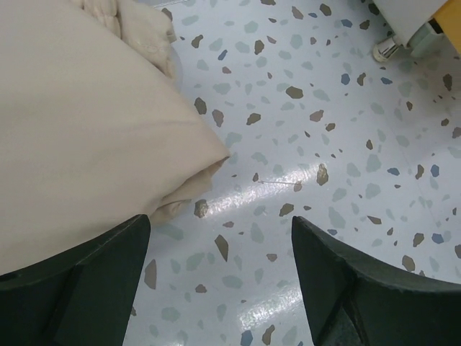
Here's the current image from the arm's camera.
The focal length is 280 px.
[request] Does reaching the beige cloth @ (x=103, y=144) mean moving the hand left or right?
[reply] Left
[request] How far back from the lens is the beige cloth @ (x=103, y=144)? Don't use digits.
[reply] Fifteen centimetres
